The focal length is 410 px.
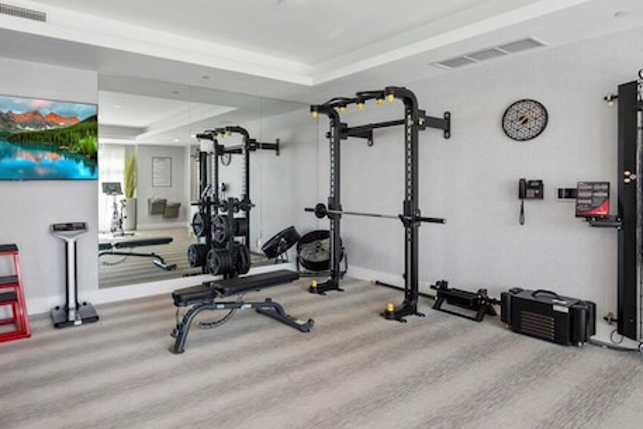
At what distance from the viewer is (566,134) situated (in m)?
4.02

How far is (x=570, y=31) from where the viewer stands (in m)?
3.63

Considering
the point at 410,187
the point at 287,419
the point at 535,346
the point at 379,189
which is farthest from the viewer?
the point at 379,189

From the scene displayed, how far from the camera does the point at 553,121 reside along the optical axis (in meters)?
4.09

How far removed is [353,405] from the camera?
2.58 m

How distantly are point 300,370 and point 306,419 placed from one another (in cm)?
60

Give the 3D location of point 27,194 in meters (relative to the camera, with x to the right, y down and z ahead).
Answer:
(-2.99, -0.20, 3.84)

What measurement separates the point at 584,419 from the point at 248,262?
3.25 metres

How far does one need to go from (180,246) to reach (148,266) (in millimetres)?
494

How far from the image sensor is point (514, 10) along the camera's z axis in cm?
342

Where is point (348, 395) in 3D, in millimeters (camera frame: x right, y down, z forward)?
(149, 1133, 2692)

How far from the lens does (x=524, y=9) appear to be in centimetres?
336

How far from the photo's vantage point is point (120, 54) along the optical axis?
367 centimetres

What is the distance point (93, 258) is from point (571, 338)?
4635mm

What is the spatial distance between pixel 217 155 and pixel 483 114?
126 inches

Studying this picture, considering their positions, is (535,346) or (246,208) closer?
(535,346)

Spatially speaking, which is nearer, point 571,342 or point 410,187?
point 571,342

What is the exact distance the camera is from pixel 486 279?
468cm

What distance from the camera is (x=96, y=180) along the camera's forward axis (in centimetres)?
427

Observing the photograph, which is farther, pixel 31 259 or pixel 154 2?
pixel 31 259

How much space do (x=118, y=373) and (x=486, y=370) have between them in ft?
8.59

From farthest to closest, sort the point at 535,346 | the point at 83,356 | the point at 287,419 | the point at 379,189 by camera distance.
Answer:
the point at 379,189, the point at 535,346, the point at 83,356, the point at 287,419

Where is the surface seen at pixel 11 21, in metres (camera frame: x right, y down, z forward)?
(-2.51, -1.56, 2.97)
